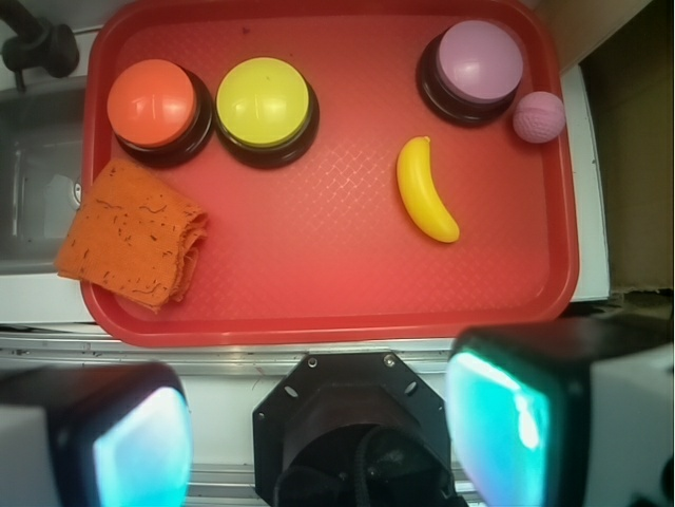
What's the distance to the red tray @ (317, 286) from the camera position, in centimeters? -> 28.9 cm
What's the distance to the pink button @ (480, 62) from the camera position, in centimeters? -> 26.2 cm
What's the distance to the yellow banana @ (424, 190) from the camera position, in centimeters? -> 26.8 cm
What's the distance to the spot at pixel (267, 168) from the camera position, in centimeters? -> 29.1 cm
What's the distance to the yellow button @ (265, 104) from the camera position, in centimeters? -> 25.8 cm
